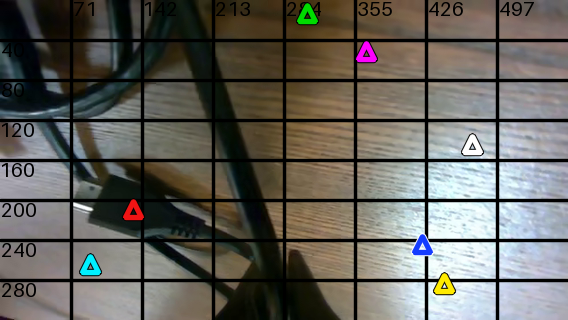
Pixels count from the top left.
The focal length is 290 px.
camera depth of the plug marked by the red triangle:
4.5 inches
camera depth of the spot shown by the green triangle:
3.0 inches
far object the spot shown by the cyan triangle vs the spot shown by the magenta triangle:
the spot shown by the cyan triangle
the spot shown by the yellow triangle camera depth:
4.6 inches
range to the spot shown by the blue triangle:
4.3 inches
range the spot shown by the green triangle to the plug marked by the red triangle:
3.8 inches
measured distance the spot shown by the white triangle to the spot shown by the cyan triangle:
8.1 inches
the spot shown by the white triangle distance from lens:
3.4 inches
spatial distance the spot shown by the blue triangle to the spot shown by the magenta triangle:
3.0 inches
